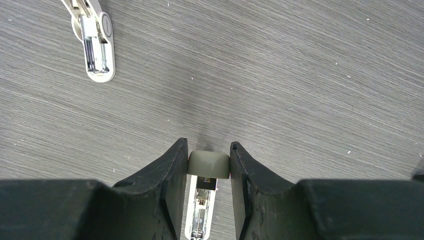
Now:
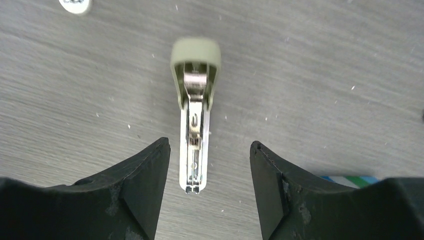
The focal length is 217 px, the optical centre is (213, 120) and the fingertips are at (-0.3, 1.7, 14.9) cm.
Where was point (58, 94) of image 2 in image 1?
[78, 151]
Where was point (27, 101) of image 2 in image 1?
[50, 156]
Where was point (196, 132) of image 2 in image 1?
[203, 196]
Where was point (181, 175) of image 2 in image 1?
[186, 227]
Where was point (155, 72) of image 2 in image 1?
[170, 135]
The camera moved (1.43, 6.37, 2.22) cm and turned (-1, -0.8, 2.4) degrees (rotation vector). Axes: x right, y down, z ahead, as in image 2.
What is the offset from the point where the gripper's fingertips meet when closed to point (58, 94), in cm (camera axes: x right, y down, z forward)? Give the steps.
Match in image 1: (78, 151)
Lens distortion: small
With the camera's turn undone = (78, 151) rotated by (1, 0.8, -2.4) degrees = (84, 152)
Disparity in y = 152 − 94 = 58 px
Pixels from centre = 152 − 120 = 32 px
Depth = (focal length × move down − pixels from centre × move ahead) / disparity = (217 × 6.37 − 32 × 2.22) / 58 = (1382.29 − 71.04) / 58 = 1311.25 / 58 = 22.6 cm
Right of the camera ≈ -16.4 cm
Down from the camera ≈ -2.7 cm
Offset = (right, down, depth) − fingertips = (-16.4, -2.7, 22.6) − (-0.3, 1.7, 14.9) = (-16.1, -4.4, 7.7) cm
Is that point where the fingertips would close? no
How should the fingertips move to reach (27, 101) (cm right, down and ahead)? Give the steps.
Match in image 1: (50, 156)
Lens distortion: small
With the camera's turn undone = (50, 156) rotated by (1, 0.8, -2.4) degrees = (57, 158)
Disparity in y = 158 − 101 = 57 px
Pixels from centre = 158 − 120 = 38 px
Depth = (focal length × move down − pixels from centre × move ahead) / disparity = (217 × 6.37 − 38 × 2.22) / 57 = (1382.29 − 84.36) / 57 = 1297.93 / 57 = 22.8 cm
Right of the camera ≈ -19.8 cm
Down from the camera ≈ -2.1 cm
Offset = (right, down, depth) − fingertips = (-19.8, -2.1, 22.8) − (-0.3, 1.7, 14.9) = (-19.5, -3.8, 7.9) cm
Is that point where the fingertips would close? no
